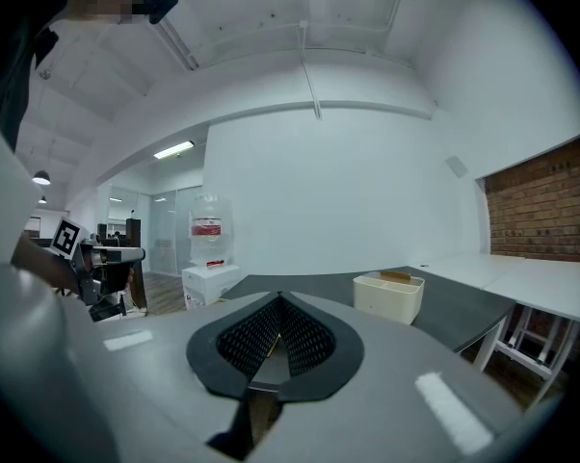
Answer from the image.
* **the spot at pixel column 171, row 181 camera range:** 296 cm
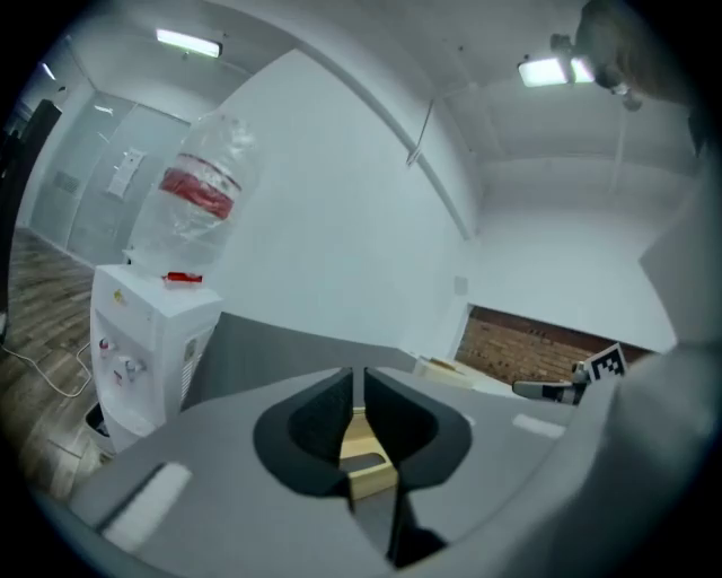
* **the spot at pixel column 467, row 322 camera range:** 160 cm
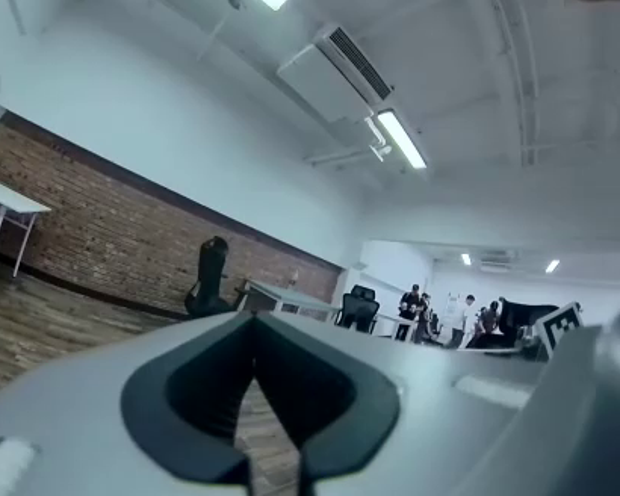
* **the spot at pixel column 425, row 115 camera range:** 246 cm
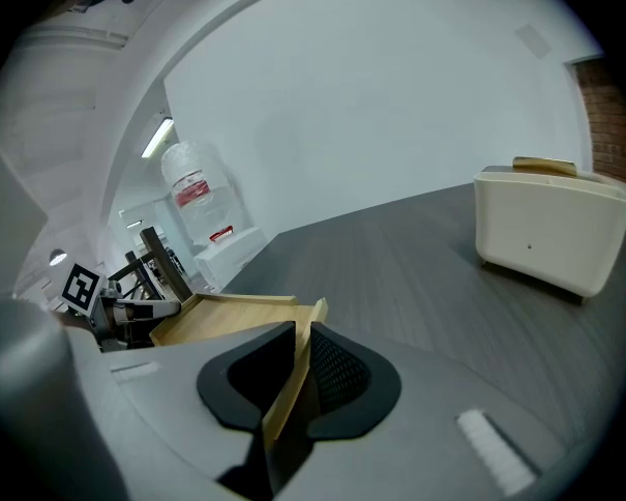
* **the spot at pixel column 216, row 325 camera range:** 15 cm
